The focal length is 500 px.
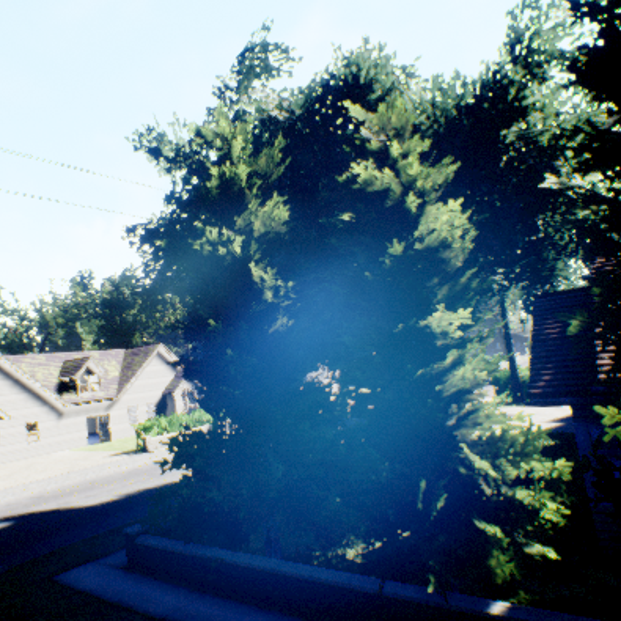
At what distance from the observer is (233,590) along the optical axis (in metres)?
10.0

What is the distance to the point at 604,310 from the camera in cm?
788

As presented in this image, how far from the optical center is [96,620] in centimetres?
924

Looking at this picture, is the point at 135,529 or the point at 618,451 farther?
the point at 135,529

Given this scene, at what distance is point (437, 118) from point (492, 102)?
1.50m

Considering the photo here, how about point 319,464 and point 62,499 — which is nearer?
point 319,464

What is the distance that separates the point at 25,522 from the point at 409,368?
618 inches

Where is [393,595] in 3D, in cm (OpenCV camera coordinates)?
(122, 437, 822)

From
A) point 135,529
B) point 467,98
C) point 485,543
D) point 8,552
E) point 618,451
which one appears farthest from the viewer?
point 8,552

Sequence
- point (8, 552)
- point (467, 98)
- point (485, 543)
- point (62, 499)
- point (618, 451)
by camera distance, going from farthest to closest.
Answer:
point (62, 499) → point (8, 552) → point (467, 98) → point (618, 451) → point (485, 543)

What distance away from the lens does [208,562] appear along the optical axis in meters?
10.4

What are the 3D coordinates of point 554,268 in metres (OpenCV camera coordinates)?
(7.83, -1.46, 17.86)

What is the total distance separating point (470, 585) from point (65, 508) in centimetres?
1505

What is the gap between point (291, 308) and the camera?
11232 mm

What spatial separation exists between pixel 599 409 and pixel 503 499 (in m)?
2.33

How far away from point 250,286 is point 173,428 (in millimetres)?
25322

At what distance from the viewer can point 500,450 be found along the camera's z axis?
854 cm

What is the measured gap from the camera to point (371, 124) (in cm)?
1026

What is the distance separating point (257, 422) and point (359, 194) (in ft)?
18.0

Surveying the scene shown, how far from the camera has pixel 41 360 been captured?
40096 mm

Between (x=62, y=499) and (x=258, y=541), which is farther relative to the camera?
(x=62, y=499)

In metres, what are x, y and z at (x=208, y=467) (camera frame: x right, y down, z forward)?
(-2.37, 3.54, 11.33)

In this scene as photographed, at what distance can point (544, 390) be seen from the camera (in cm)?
1100
